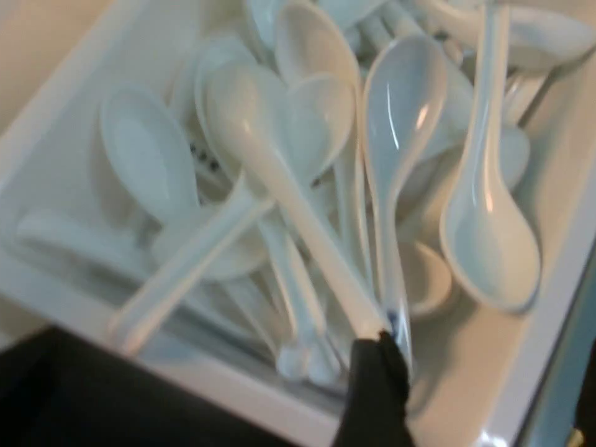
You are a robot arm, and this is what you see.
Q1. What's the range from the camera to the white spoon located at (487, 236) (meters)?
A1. 0.245

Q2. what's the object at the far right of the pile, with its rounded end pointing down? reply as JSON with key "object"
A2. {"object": "white spoon"}

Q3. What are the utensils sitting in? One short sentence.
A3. The spoons are piled in a white tray.

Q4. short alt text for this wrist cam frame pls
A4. Pile of white spoons in a white tray

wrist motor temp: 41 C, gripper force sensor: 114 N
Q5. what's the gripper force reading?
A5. 114 N

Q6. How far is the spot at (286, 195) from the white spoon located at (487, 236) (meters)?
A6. 0.088

